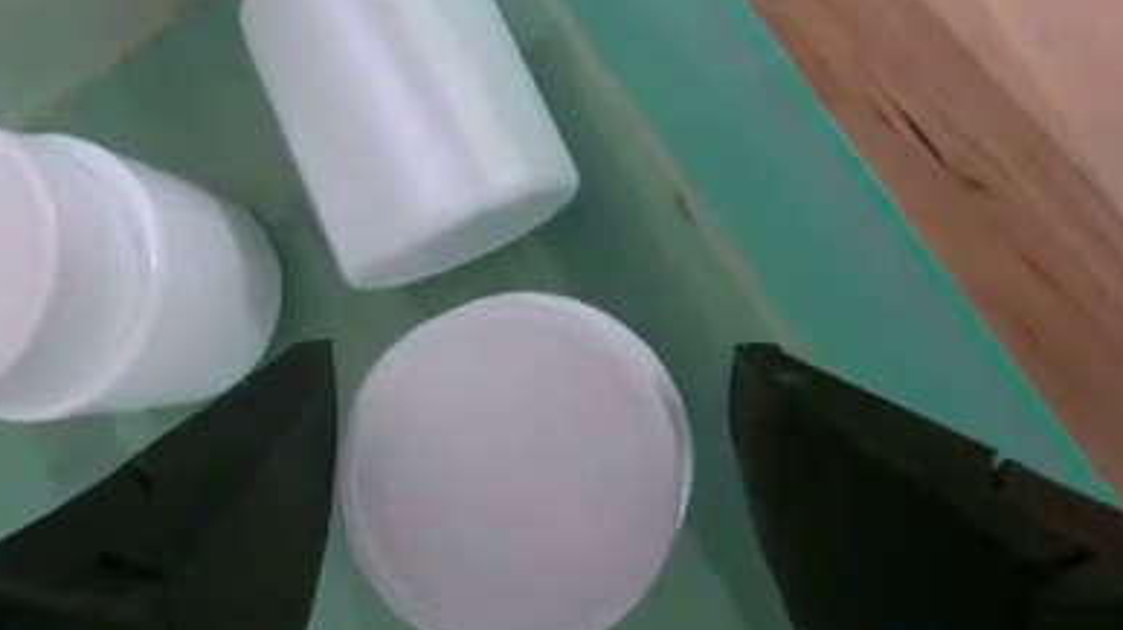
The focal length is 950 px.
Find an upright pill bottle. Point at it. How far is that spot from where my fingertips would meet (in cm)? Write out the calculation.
Where the fingertips would meet: pixel (551, 378), depth ≈ 10.9 cm
Upright pill bottle: pixel (515, 471), depth ≈ 9.6 cm
Forward = object depth - fingertip depth = 9.6 - 10.9 = -1.3 cm
Right of the fingertips ≈ -0.5 cm
Down from the fingertips ≈ 0.7 cm
Straight-line distance = sqrt(forward^2 + right^2 + down^2) = sqrt((-1.3)^2 + (-0.5)^2 + 0.7^2) = 1.6 cm
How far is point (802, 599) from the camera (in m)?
0.089
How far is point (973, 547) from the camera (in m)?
0.065
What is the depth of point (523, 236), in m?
0.170
